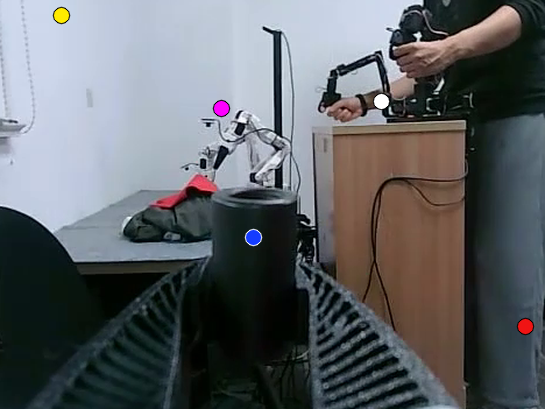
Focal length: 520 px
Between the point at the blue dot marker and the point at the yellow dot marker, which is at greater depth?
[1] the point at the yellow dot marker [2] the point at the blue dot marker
[1]
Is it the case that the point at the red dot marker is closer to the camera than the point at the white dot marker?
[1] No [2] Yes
[2]
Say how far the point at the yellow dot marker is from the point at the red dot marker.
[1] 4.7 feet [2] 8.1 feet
[1]
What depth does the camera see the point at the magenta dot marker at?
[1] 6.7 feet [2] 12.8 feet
[1]
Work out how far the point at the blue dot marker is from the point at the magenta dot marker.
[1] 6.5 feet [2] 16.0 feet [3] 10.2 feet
[1]
